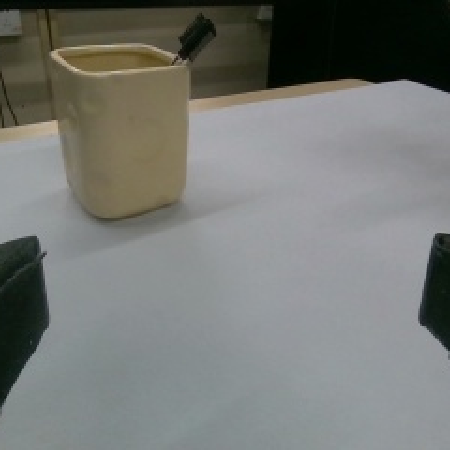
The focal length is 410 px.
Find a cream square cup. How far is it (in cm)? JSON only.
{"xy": [119, 87], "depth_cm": 24.8}
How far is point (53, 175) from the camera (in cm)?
36.2
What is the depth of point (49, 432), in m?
0.172
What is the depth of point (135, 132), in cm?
26.8
